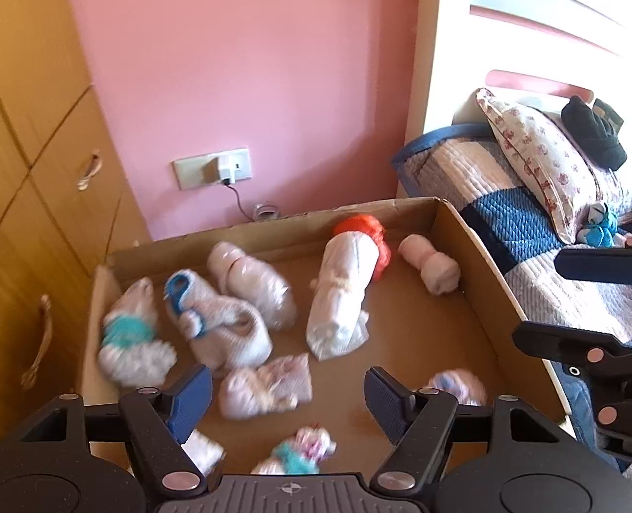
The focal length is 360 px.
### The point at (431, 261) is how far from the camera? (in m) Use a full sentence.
In this image, the depth of the point at (431, 261) is roughly 0.294 m.

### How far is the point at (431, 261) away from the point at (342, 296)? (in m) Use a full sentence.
Measured in 3D, the distance from the point at (431, 261) to the point at (342, 296) is 0.092 m.

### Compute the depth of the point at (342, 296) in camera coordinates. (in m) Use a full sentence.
The depth at the point at (342, 296) is 0.250 m.

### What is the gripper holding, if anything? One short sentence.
The gripper doesn't appear to be holding anything.

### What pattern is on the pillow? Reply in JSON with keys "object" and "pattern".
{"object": "pillow", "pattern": "small reddish floral-like motifs on a pale background"}

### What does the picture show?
A black gripper is in front of a cardboard box holding several small wrapped or knitted items, in a room with a pink wall, wooden cabinet and bed.

